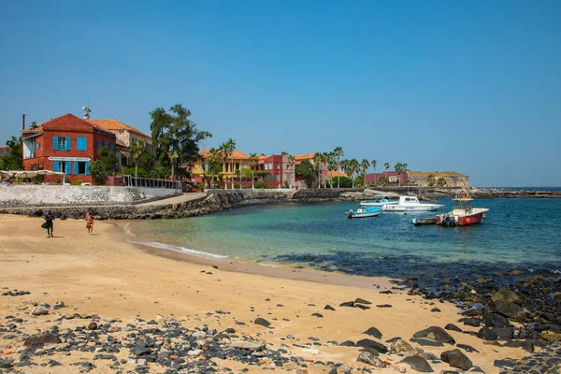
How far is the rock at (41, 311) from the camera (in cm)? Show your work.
Edges: (30, 311), (49, 309)
Real size ≈ 40.6 cm
Size in the image = sqrt((49 - 30)^2 + (311 - 309)^2) = 19 px
Focal length ≈ 420 px
Depth = focal length * real size / size in the image = 420 * 40.6 / 19 = 897.5 cm
